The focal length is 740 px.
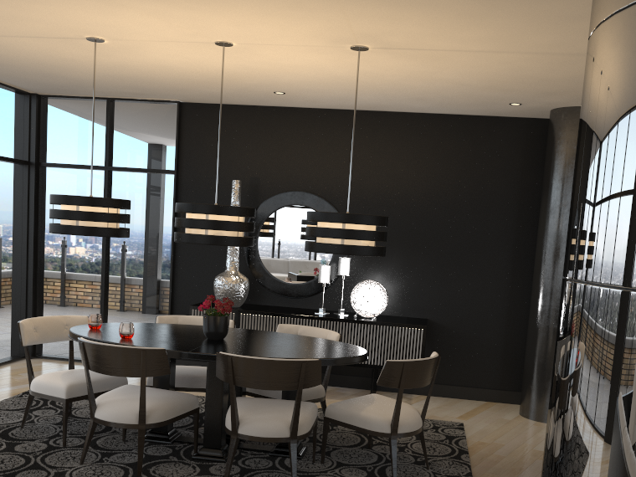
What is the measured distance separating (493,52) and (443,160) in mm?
2460

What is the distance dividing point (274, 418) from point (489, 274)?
3425mm

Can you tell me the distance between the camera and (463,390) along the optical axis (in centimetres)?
714

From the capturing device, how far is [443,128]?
7198mm

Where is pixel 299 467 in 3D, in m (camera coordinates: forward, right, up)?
(4.69, -0.12, -1.49)

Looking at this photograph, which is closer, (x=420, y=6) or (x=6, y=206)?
(x=420, y=6)

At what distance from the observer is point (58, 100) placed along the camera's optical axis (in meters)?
7.79

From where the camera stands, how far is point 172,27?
472 cm

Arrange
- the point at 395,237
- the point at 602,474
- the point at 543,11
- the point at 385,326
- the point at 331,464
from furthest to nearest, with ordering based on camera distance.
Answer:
1. the point at 395,237
2. the point at 385,326
3. the point at 331,464
4. the point at 543,11
5. the point at 602,474

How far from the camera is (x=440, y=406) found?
6.78 metres

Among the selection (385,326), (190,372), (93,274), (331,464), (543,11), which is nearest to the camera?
(543,11)

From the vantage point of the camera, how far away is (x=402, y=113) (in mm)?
7256

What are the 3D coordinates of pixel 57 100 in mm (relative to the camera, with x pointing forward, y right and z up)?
(7790, -2670, 1396)

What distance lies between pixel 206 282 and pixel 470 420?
9.85 ft

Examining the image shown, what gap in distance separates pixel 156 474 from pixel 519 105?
4.32 meters

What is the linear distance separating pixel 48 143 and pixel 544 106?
491 cm

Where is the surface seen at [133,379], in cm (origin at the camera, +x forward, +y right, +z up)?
(707, -179, -137)

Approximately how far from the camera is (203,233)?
487 cm

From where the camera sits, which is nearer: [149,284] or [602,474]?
[602,474]

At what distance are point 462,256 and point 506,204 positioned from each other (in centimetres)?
64

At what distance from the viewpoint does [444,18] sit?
414 cm

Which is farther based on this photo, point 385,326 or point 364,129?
point 364,129

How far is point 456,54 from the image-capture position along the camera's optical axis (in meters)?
4.91
